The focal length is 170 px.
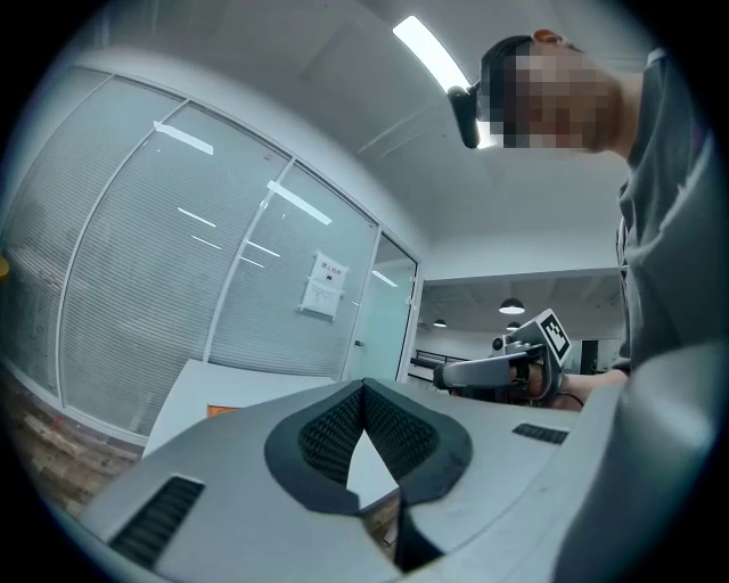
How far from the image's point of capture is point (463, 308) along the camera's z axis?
535.5cm

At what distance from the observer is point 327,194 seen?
4.619 ft

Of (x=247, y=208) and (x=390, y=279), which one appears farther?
(x=390, y=279)

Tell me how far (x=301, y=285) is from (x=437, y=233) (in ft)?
7.595

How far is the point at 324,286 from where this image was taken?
1.365m

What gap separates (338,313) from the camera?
1.473 m

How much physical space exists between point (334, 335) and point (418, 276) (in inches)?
59.88

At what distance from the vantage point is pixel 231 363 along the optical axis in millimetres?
894

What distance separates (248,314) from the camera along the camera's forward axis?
995 mm

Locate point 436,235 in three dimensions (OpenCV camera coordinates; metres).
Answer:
(1.179, -0.919, 2.594)

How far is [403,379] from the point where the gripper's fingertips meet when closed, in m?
2.276

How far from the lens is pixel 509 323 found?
470.3 centimetres

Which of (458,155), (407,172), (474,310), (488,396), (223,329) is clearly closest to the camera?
(488,396)

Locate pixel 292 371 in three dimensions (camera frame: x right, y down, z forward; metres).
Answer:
(-0.537, 0.601, 1.167)

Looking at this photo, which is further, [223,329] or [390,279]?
[390,279]

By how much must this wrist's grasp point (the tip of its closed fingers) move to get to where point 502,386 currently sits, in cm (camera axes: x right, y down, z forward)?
(12.9, 4.1, 2.0)

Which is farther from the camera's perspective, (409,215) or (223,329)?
(409,215)

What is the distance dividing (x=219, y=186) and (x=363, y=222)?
1.288m

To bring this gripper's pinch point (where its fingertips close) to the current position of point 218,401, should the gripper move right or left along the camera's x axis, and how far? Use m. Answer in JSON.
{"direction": "left", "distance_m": 0.587}

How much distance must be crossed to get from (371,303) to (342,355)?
3.536 feet

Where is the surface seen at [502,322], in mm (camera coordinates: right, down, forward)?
(4656, 1046, 4819)

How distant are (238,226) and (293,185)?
0.553m

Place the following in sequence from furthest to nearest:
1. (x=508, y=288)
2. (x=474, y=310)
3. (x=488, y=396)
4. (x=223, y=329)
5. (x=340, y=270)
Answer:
(x=474, y=310), (x=508, y=288), (x=340, y=270), (x=223, y=329), (x=488, y=396)

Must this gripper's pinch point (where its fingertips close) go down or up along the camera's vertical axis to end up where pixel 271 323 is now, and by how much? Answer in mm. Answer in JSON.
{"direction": "down", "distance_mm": 169}

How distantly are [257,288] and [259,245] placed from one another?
29.4 centimetres

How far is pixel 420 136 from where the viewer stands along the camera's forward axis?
169.6 cm

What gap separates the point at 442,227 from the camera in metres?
2.567
